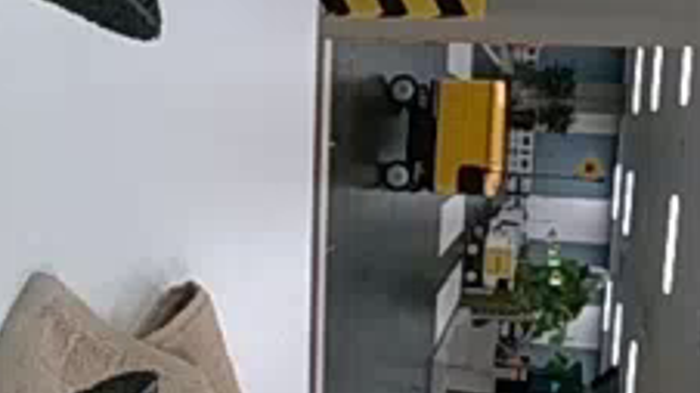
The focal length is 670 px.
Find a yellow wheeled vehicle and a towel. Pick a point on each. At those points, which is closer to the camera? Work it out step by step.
Yellow wheeled vehicle: at (453, 165), depth: about 418.2 cm
Towel: at (60, 351), depth: about 29.5 cm
Comparison: 29.5 < 418.2
Closer to the camera: towel
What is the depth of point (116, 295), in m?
0.36
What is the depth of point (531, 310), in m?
9.19
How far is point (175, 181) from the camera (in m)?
0.41
